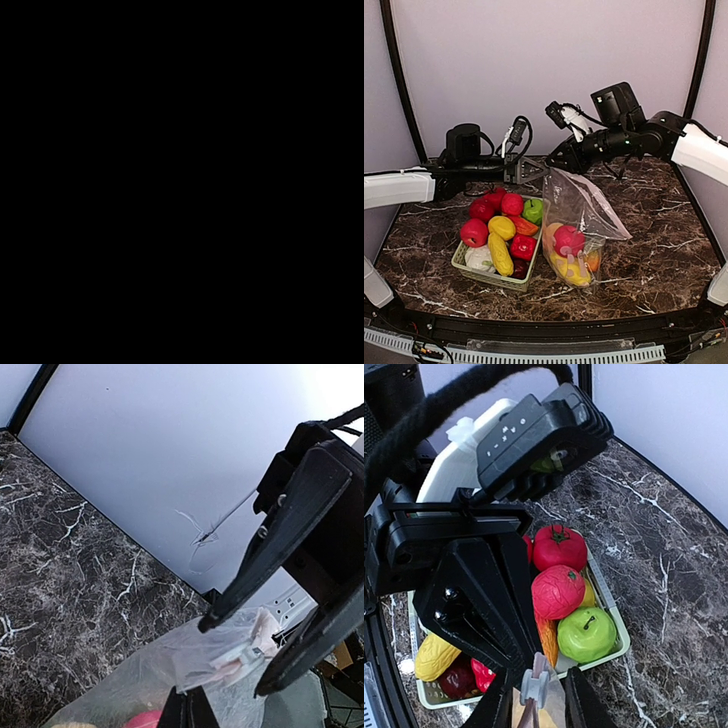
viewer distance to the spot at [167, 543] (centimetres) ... 75.5
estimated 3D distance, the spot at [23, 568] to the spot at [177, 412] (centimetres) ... 46.3
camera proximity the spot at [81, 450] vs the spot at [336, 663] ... spot at [81, 450]
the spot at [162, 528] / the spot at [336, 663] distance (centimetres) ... 317.7
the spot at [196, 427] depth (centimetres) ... 62.2
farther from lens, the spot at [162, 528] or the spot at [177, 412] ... spot at [162, 528]
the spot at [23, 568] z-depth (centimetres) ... 41.0
